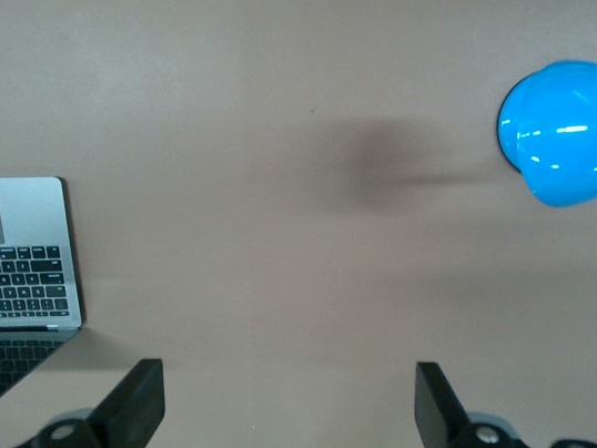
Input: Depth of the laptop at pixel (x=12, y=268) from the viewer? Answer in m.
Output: 0.593
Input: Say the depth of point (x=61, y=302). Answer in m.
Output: 0.603
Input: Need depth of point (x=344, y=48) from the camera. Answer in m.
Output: 0.524
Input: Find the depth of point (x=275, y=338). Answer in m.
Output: 0.612
